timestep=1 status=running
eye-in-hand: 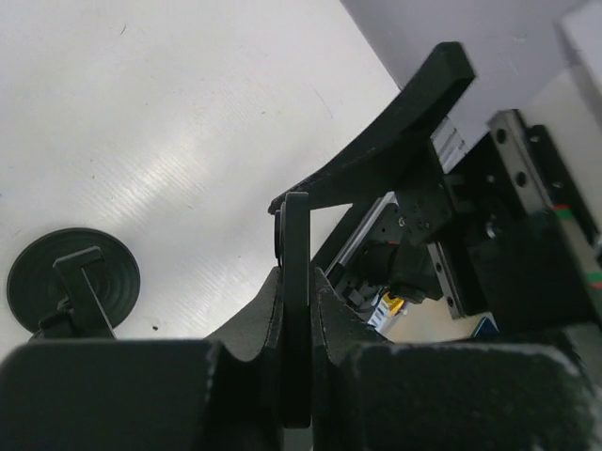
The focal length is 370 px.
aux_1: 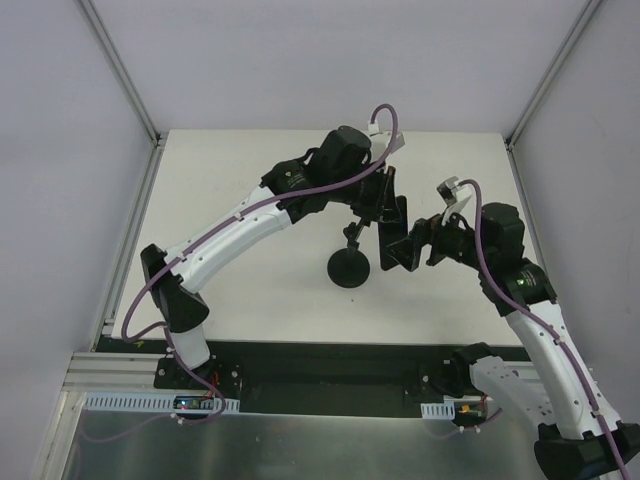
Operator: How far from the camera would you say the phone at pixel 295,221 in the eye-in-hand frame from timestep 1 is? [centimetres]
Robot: Around 12 centimetres
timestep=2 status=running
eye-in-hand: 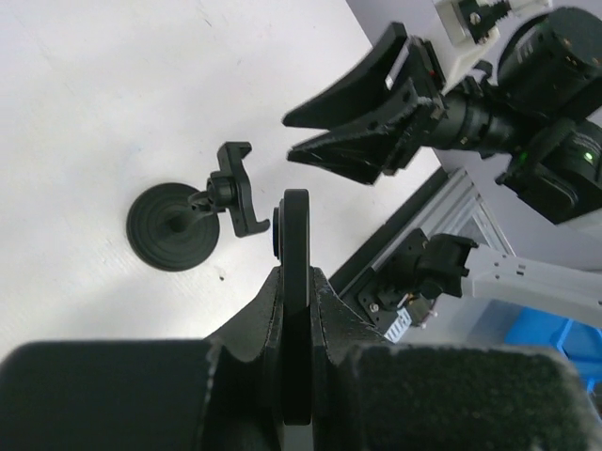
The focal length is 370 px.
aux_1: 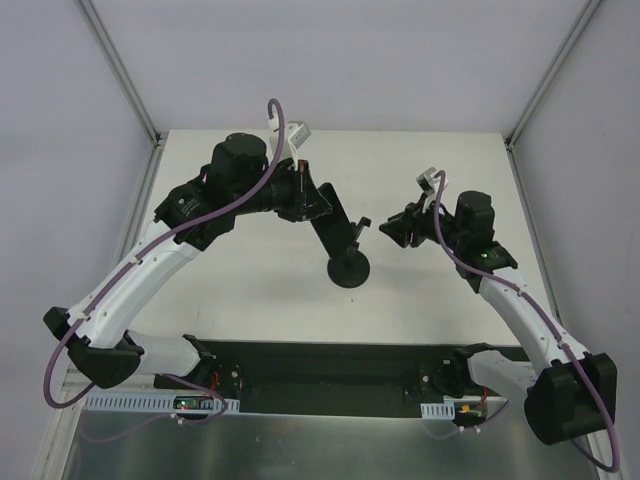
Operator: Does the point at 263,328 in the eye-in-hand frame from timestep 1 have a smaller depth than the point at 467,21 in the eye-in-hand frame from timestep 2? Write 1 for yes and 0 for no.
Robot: 1
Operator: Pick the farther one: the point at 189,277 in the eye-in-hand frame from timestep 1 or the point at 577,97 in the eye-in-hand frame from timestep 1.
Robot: The point at 189,277 in the eye-in-hand frame from timestep 1
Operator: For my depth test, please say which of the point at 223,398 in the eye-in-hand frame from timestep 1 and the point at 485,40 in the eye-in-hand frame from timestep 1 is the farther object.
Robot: The point at 485,40 in the eye-in-hand frame from timestep 1
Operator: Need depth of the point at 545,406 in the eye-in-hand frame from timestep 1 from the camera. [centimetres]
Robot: Around 3 centimetres
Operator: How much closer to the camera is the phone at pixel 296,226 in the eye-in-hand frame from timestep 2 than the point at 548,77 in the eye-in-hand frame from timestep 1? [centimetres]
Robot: 39 centimetres
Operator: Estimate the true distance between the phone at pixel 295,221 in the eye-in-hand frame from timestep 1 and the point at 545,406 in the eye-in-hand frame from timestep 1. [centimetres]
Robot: Around 9 centimetres
